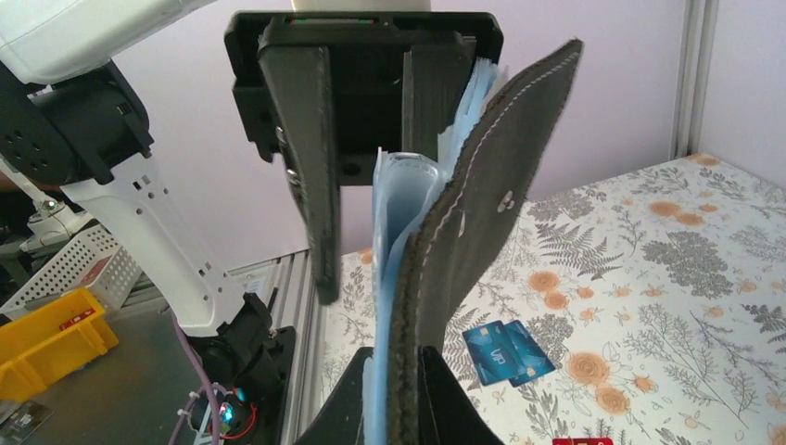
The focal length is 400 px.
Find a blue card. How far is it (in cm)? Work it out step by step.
Pixel: (492, 351)
Edge pixels: (473, 360), (513, 344)
Size in the image = √((513 - 473)² + (360 - 344)²) = 43 px
Physical size ≈ 5.2 cm
Distance = focal length · physical size / size in the image = 400 · 5.2 / 43 = 48.4 cm
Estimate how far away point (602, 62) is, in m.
0.65
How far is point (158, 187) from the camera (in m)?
0.37
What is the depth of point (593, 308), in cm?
49.9
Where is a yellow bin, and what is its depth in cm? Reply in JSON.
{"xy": [44, 352], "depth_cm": 62.4}
